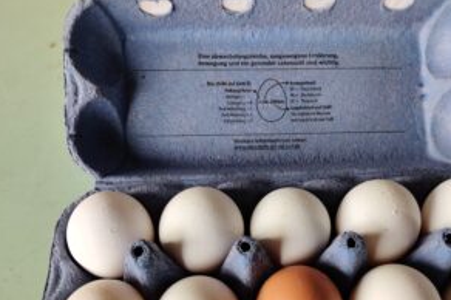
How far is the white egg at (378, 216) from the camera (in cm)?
26.4
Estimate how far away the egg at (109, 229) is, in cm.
26.3
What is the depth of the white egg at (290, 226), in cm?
26.3
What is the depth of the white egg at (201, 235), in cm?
26.3
